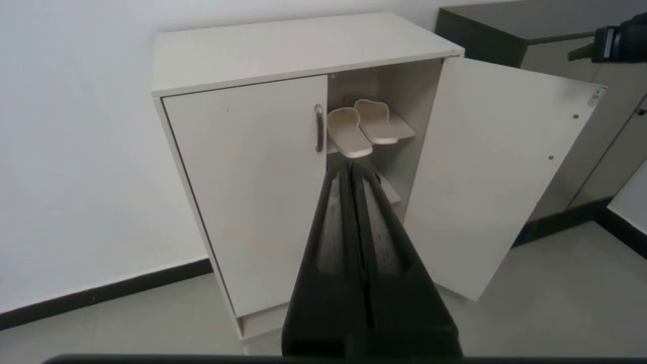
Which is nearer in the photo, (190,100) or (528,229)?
(190,100)

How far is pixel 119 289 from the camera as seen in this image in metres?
1.113

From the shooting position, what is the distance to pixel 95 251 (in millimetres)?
1000

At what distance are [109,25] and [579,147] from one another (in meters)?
1.290

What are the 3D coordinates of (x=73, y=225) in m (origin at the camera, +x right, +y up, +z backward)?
(-0.701, -0.111, -0.923)

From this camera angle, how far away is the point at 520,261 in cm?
131.2

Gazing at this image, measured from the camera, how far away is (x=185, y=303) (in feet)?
3.705

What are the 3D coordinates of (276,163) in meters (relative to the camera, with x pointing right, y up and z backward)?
(-0.089, 0.044, -0.635)

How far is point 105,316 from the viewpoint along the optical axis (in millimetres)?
1086

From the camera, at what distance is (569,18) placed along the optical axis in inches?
32.86

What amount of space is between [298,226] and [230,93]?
367 millimetres

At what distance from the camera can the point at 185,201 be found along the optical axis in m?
0.994

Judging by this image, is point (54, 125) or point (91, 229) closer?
point (54, 125)

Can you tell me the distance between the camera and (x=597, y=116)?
0.941m

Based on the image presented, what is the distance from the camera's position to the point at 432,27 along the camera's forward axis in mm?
919

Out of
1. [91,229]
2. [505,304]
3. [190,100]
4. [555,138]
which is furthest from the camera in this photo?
[505,304]

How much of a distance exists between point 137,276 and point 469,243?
1.054 meters

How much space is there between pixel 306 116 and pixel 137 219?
68.7cm

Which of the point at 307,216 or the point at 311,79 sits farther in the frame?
the point at 307,216

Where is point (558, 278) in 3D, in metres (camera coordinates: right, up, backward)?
(0.909, -0.356, -1.268)

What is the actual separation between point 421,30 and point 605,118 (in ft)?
2.228

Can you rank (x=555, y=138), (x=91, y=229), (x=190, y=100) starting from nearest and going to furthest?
(x=190, y=100) → (x=555, y=138) → (x=91, y=229)

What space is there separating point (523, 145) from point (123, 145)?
0.922 metres
